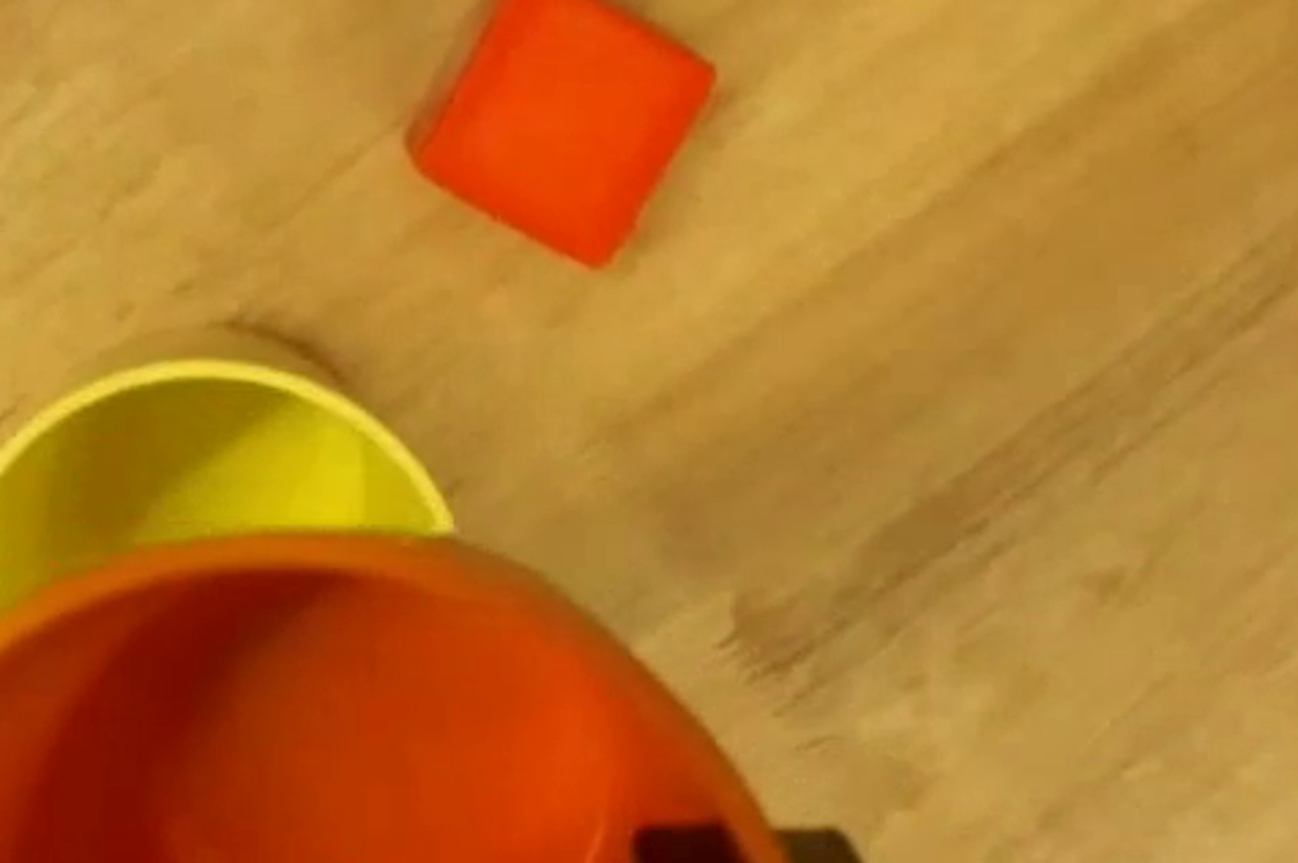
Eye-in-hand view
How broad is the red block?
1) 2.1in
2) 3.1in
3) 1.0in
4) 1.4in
4)

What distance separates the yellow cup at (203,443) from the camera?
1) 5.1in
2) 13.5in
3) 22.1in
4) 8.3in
2)

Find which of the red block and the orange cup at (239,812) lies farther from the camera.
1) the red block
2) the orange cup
1)

